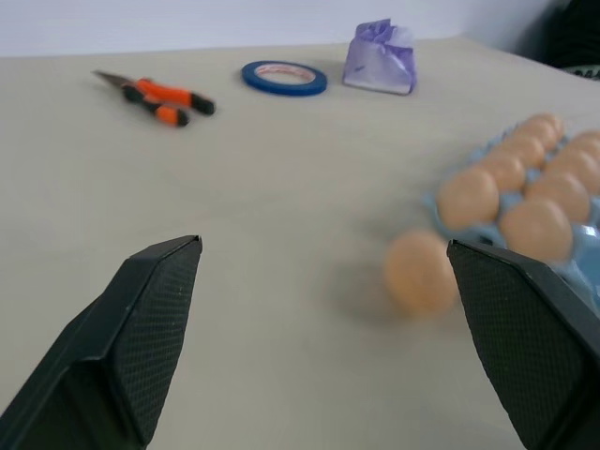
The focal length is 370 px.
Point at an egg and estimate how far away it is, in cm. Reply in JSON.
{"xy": [417, 269], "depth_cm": 18.2}
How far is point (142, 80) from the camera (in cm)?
38.0
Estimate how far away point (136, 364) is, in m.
0.064
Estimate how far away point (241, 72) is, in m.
0.475
